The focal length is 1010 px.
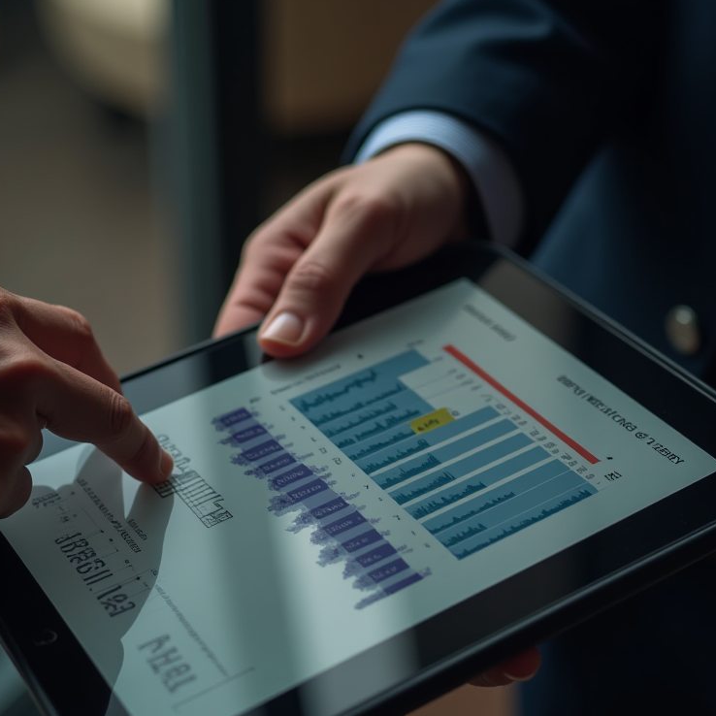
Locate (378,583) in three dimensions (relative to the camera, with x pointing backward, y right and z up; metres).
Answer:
(-0.44, 0.01, -0.10)

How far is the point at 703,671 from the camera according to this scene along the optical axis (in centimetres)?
69

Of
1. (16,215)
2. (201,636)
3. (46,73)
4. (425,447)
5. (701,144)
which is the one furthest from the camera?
(46,73)

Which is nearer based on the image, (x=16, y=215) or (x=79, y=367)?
(x=79, y=367)

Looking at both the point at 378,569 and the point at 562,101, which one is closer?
the point at 378,569

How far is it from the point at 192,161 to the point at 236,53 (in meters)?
0.14

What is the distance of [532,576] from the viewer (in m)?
0.44

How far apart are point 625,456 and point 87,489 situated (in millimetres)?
260

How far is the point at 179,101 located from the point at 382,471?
76cm

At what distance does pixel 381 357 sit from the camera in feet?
1.80

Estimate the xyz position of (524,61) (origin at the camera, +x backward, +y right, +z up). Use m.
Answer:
(-0.61, 0.10, 0.18)

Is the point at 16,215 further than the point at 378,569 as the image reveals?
Yes

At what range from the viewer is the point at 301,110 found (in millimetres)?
1900

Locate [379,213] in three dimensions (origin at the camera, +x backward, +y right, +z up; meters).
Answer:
(-0.57, 0.01, 0.08)

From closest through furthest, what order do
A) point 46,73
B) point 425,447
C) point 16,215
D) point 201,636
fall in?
point 201,636 < point 425,447 < point 16,215 < point 46,73

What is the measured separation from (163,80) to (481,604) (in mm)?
929

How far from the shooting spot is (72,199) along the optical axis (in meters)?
1.56

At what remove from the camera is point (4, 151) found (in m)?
1.48

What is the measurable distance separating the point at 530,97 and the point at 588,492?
0.25 m

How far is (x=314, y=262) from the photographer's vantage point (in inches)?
21.7

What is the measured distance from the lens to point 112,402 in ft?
1.46

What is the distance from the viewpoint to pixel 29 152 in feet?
5.06

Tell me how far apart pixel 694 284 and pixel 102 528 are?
364 mm
